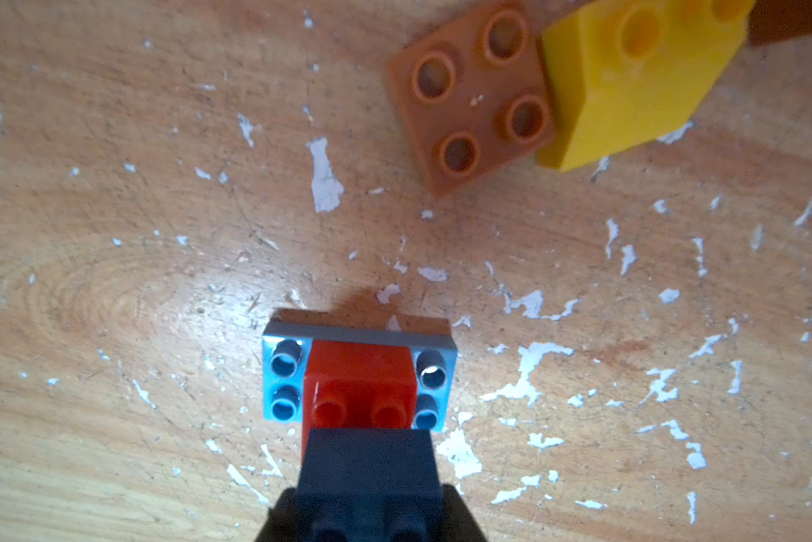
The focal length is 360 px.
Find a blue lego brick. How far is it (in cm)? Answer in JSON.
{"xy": [367, 483], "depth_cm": 7.9}
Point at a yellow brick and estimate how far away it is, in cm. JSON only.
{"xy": [640, 54], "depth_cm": 7.0}
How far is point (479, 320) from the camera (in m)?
0.125
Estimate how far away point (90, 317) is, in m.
0.123
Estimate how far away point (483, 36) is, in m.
0.076
